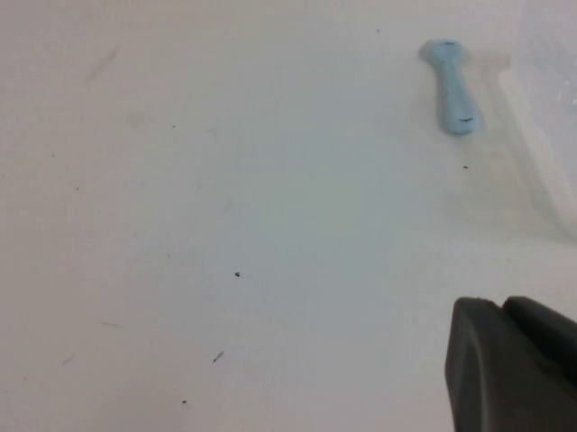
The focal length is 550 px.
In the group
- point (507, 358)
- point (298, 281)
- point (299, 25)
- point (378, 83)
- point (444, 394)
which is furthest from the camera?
point (299, 25)

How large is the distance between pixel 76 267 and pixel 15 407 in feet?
0.272

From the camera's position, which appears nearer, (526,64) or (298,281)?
(298,281)

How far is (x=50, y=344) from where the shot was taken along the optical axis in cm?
26.1

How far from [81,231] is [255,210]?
0.334 feet

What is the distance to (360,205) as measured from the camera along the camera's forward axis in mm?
335

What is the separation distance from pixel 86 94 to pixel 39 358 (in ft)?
0.839

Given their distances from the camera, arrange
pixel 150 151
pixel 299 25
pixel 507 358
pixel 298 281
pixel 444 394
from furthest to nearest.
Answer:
pixel 299 25, pixel 150 151, pixel 298 281, pixel 444 394, pixel 507 358

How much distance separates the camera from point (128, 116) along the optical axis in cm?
41.7

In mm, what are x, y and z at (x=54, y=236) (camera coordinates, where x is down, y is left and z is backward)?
(9, 136, -319)

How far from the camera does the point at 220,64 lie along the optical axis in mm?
481

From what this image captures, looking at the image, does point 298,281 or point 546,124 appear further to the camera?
point 546,124

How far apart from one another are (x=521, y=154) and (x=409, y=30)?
21.7cm

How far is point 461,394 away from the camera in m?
0.107

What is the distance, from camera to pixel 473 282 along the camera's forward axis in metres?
0.287

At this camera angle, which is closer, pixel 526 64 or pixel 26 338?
pixel 26 338

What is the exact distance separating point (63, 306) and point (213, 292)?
75 millimetres

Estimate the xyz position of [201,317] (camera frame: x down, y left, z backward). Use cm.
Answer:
(4.8, 4.4, -27.2)

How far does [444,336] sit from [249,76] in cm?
28.9

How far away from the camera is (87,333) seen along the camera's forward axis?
26.6 centimetres

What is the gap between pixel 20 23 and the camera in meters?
0.547

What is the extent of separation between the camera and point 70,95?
17.39 inches

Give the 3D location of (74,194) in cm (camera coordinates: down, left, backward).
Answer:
(-1.7, 13.6, -34.7)
